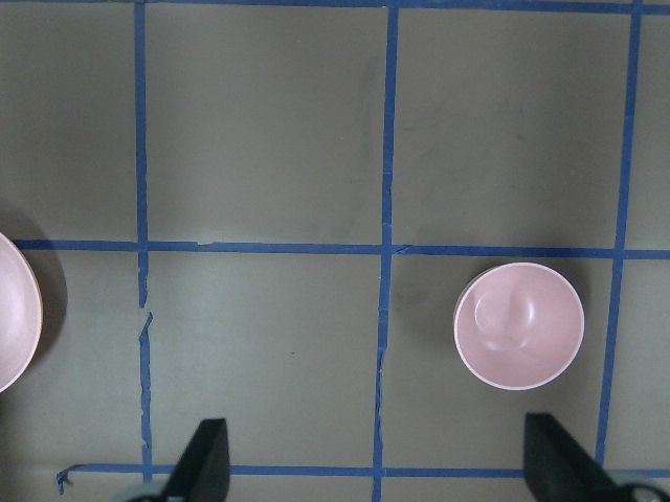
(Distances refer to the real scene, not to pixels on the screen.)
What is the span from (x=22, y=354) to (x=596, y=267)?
0.58 metres

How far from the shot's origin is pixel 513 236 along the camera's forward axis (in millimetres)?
489

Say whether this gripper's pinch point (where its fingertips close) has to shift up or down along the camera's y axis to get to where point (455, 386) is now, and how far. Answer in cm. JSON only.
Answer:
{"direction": "down", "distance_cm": 8.1}

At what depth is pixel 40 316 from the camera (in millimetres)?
463

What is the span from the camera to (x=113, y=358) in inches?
19.49

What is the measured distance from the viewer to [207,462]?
0.404 feet

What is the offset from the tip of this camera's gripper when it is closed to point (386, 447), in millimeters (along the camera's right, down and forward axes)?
(41, 146, 348)

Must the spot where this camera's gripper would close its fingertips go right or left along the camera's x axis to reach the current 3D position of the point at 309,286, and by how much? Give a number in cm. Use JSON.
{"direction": "left", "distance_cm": 3.9}

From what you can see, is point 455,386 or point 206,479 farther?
point 455,386

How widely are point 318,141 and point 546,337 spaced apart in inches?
11.60

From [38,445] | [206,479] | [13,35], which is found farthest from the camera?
[38,445]

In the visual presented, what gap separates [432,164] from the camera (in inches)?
18.89

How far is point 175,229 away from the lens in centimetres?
48.3

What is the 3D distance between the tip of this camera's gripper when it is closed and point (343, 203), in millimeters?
340

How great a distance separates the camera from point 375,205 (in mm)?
483

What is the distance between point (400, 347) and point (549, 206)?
206 millimetres

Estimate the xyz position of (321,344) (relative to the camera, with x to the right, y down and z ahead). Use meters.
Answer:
(-0.015, 0.094, 0.497)

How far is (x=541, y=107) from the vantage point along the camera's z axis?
47.5 centimetres

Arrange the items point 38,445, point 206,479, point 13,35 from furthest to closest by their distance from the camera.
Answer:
point 38,445 > point 13,35 > point 206,479

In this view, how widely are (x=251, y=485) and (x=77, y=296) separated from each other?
0.27 metres

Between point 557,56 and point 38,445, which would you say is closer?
point 557,56

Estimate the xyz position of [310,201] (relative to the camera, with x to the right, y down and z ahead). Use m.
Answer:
(-0.026, -0.051, 0.482)

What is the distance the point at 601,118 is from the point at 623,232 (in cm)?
11.6

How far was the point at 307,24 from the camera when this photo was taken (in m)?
0.47

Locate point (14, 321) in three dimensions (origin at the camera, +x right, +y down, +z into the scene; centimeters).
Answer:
(-32.4, 6.9, 48.6)

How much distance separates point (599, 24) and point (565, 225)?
196mm

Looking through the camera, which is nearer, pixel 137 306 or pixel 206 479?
pixel 206 479
